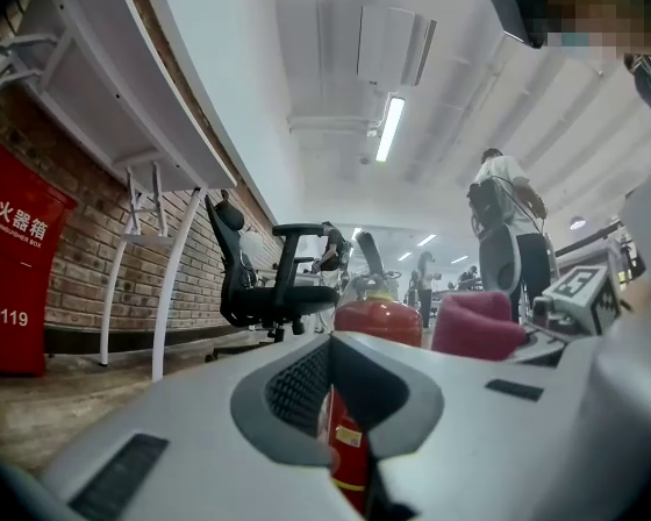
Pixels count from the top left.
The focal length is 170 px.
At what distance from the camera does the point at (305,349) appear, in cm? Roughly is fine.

9 centimeters

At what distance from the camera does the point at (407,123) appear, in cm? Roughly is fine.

227 centimeters

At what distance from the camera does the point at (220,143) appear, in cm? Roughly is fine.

105 centimeters

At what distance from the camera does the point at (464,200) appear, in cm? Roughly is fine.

369 centimeters

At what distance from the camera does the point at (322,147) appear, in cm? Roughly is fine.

278 centimeters

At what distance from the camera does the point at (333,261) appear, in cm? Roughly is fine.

237 centimeters

